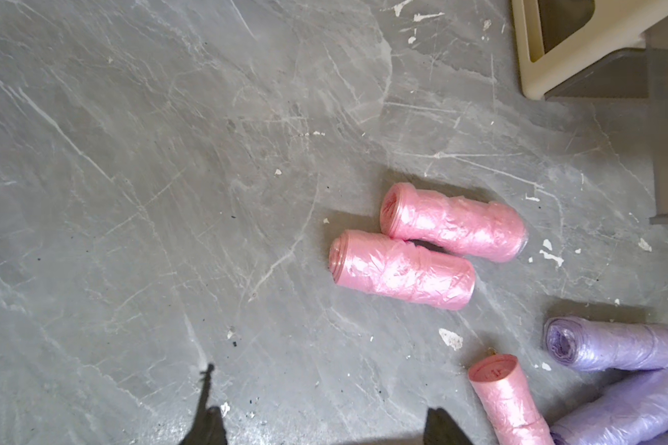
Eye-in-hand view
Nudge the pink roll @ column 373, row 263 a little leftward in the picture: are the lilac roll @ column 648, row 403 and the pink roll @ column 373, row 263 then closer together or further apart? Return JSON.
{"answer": "further apart"}
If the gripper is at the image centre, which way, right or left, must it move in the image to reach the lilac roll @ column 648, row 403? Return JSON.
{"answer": "right"}
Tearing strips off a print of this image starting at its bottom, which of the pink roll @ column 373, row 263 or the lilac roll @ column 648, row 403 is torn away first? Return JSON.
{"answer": "the lilac roll"}
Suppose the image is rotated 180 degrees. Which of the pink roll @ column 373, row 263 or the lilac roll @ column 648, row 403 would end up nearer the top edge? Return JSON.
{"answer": "the lilac roll"}
